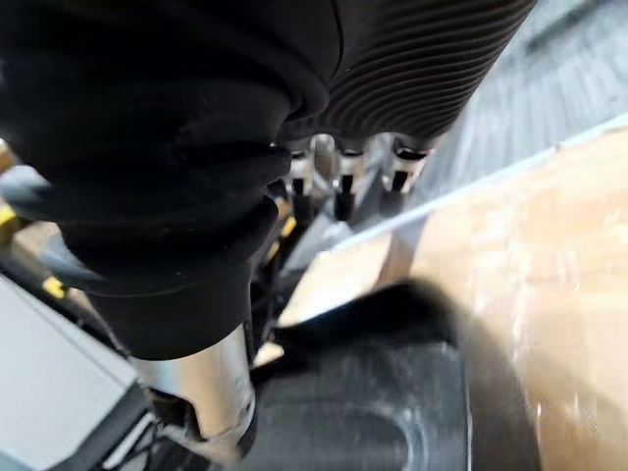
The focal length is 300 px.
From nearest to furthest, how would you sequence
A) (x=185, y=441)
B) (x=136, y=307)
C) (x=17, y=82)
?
(x=17, y=82) < (x=136, y=307) < (x=185, y=441)

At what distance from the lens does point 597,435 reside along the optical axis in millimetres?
97

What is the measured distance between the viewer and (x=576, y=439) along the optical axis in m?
0.101

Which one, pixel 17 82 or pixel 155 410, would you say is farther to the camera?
pixel 155 410

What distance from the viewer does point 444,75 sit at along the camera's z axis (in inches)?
2.99

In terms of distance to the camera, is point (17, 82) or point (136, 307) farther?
point (136, 307)

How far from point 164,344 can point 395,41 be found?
3.35 inches

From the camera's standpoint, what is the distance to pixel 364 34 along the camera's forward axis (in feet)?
0.202

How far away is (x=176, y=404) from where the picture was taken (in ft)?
0.257

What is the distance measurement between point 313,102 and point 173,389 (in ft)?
0.258

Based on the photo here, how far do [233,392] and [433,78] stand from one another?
10.1cm

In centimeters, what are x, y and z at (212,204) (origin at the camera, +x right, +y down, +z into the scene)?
(-1.7, -0.8, 5.4)

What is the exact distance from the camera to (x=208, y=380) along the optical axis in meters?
0.077

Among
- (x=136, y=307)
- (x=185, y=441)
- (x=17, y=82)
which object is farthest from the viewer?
(x=185, y=441)

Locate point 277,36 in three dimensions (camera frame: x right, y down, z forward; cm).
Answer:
(-0.5, -3.5, 5.0)

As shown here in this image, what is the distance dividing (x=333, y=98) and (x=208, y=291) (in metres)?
0.061

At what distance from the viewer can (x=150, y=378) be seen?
0.241 ft

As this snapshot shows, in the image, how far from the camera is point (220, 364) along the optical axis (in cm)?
7.7

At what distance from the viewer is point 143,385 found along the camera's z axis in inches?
3.02

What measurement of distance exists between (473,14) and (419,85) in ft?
0.068

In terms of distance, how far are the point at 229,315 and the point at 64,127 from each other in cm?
4.7

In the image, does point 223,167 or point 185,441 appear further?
point 185,441

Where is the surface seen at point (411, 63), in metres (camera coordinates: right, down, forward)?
(0.025, -0.044, 0.071)
